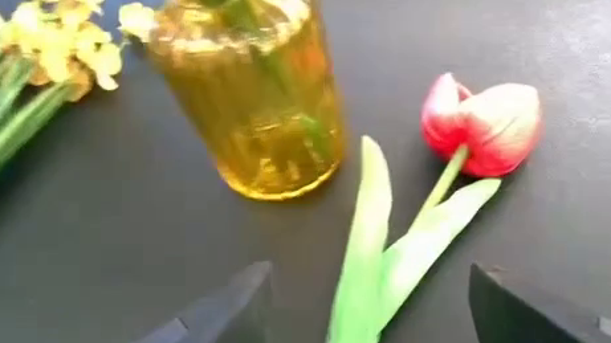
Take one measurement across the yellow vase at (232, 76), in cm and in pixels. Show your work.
Actual span: about 5.7 cm
Edge pixels: (184, 109), (318, 18)
Span in the image = sqrt((318 - 184)^2 + (109 - 18)^2) = 162 px
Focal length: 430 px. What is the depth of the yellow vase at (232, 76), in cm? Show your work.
Depth = focal length * actual span / span in the image = 430 * 5.7 / 162 = 15.1 cm
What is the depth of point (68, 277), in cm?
18.8
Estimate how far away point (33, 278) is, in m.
0.191
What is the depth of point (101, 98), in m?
0.256
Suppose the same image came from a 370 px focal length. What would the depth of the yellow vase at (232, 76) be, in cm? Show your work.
Depth = focal length * actual span / span in the image = 370 * 5.7 / 162 = 13.0 cm
